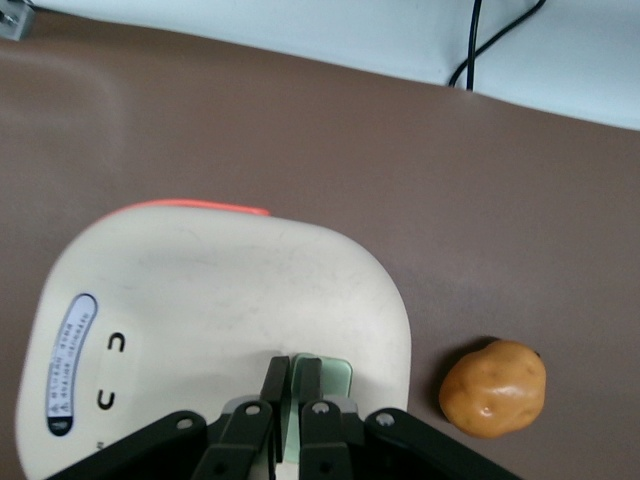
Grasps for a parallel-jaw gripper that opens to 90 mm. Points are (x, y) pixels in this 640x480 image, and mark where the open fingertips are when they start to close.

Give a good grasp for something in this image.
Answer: [[471, 338], [508, 437]]

